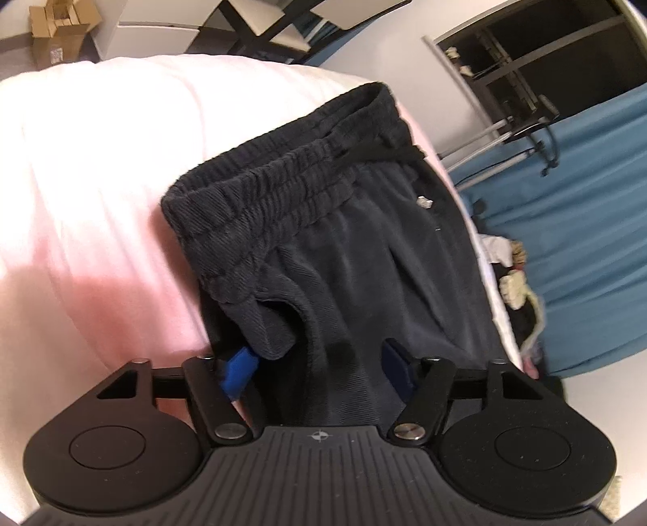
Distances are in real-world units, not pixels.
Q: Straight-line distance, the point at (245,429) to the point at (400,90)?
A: ~1.79 m.
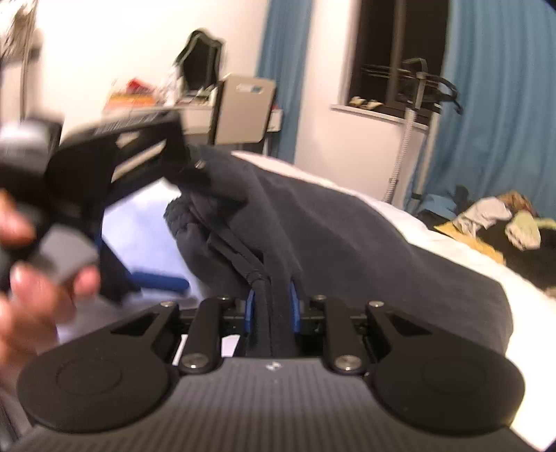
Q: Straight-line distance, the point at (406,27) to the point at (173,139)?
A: ~1.81 m.
